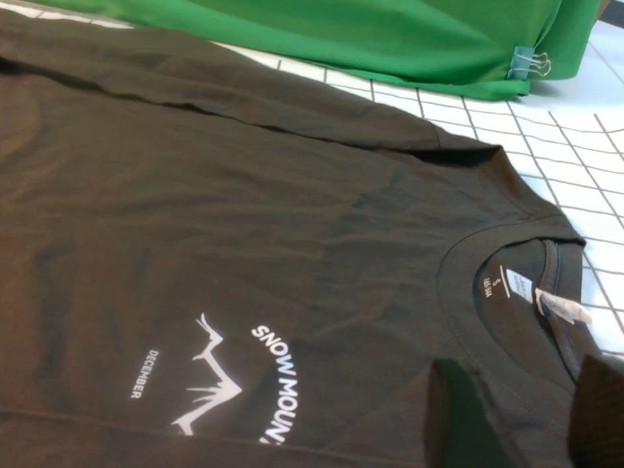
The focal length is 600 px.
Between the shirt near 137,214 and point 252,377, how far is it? 0.126 metres
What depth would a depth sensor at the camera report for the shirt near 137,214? 0.336 metres
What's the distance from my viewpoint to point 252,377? 0.264 metres
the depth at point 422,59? 0.564 metres
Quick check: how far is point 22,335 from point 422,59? 0.434 metres
